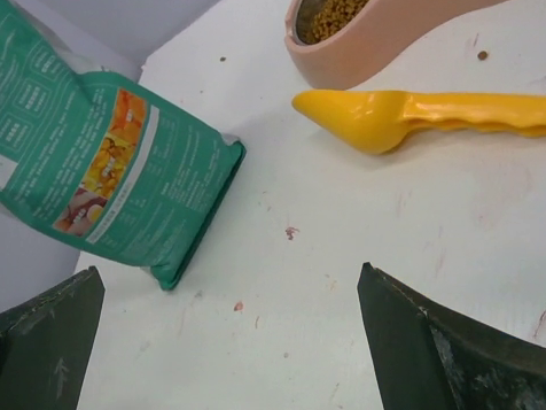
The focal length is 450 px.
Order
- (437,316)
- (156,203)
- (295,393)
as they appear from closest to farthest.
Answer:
(437,316) < (295,393) < (156,203)

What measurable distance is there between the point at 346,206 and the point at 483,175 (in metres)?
0.118

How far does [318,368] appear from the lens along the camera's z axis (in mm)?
361

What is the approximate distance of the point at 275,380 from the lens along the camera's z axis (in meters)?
0.386

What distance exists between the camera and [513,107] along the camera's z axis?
309 millimetres

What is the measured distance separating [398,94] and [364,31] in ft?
0.335

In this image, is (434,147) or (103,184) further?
(103,184)

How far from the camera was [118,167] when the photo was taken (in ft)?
1.467

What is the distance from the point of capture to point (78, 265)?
2.666 feet

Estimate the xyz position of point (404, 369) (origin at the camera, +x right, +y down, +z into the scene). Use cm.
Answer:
(3.2, 4.0, 11.0)

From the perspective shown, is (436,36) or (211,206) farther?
(211,206)

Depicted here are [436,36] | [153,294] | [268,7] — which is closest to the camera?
[436,36]

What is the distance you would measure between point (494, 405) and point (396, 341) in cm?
4.7

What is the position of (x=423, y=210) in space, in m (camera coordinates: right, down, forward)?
(0.116, 0.005, 0.353)

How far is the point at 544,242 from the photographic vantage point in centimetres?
28.5

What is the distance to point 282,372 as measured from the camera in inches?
15.15

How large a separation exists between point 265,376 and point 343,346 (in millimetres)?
86

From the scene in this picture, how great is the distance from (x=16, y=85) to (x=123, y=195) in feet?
0.469

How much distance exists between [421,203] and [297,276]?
129 mm

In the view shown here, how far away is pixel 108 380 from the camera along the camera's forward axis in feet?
1.901

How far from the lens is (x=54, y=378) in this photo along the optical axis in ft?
0.354

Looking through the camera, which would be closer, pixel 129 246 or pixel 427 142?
pixel 427 142

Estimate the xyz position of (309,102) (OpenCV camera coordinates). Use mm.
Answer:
(32, -92, 412)
